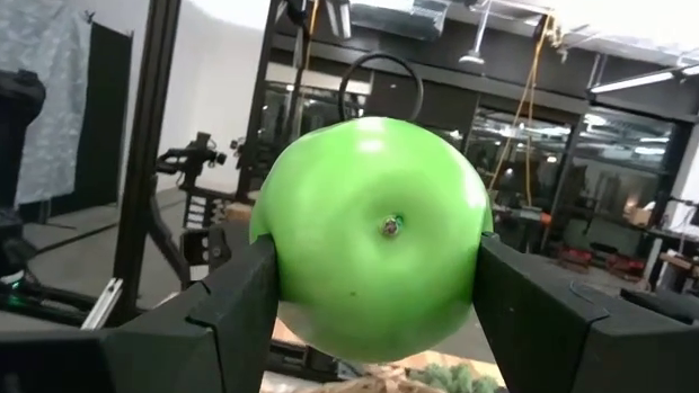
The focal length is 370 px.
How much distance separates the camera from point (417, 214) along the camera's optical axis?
0.310 ft

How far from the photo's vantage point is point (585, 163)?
5.067 metres

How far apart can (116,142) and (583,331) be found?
4508 millimetres

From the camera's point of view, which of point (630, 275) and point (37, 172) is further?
point (630, 275)

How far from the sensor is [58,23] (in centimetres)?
292.1

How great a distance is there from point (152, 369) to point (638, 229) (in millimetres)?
6148

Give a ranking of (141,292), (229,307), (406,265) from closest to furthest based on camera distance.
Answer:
(229,307) < (406,265) < (141,292)

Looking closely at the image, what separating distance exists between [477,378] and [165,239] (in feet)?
1.809

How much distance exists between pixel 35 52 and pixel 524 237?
5770 millimetres

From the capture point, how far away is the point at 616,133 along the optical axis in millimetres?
4956

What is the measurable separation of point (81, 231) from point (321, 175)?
4.074m

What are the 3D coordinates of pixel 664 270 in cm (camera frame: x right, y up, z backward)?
(330.1, -77.9, -382.1)

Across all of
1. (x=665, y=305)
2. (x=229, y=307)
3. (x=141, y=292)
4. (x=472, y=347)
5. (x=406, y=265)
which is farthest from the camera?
(x=665, y=305)

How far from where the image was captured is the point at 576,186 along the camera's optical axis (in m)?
5.129

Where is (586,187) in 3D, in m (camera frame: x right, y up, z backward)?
(3.322, 0.127, -5.106)

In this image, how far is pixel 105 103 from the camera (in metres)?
3.533

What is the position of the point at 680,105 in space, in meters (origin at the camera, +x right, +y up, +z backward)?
(4.389, 1.211, -4.833)

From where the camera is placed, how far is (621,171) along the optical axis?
499.8cm

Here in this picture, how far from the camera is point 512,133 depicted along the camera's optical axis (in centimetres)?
505.6

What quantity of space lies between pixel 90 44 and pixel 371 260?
4172 millimetres

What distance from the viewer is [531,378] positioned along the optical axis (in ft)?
0.249

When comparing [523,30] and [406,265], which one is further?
[523,30]

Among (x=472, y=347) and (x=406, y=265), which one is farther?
(x=472, y=347)
